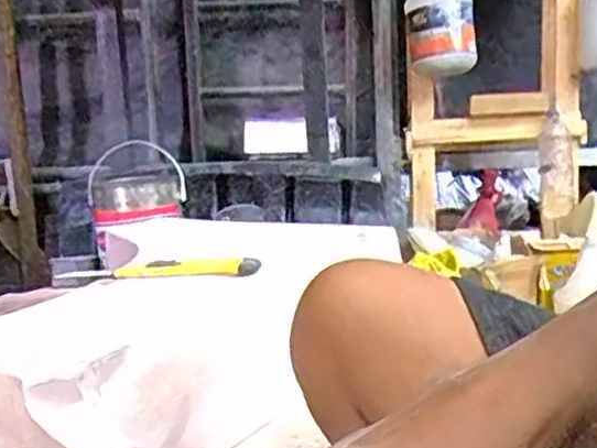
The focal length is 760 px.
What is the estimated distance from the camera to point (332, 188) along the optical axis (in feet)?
5.606

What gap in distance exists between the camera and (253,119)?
192.1cm

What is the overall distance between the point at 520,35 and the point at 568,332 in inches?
76.64

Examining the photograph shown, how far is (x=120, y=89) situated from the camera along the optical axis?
75.15 inches

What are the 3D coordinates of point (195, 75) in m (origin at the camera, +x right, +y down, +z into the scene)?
(-0.288, -0.417, 2.150)

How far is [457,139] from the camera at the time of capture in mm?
1843

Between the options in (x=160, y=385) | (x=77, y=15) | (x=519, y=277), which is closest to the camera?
(x=160, y=385)

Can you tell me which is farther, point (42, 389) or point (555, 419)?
point (42, 389)

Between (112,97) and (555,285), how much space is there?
111.1cm

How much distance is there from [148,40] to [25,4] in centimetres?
31.7

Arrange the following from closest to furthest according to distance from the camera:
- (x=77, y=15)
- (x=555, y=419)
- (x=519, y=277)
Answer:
(x=555, y=419)
(x=519, y=277)
(x=77, y=15)

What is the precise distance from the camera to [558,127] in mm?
1826

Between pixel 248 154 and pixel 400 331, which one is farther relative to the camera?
pixel 248 154

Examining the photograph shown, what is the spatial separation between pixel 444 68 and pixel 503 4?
432mm

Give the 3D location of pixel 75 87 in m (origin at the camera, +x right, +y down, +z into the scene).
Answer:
(-0.547, -0.335, 1.886)

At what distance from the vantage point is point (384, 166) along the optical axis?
190.4 cm

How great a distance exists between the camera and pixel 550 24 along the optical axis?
1895 millimetres

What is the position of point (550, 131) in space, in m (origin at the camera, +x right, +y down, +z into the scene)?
(0.608, -0.223, 1.829)

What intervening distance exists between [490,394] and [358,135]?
1.814 metres

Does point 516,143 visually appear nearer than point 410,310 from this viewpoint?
No

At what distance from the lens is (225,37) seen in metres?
2.023

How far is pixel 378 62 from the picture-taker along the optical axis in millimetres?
1959

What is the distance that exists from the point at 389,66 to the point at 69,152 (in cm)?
83.5
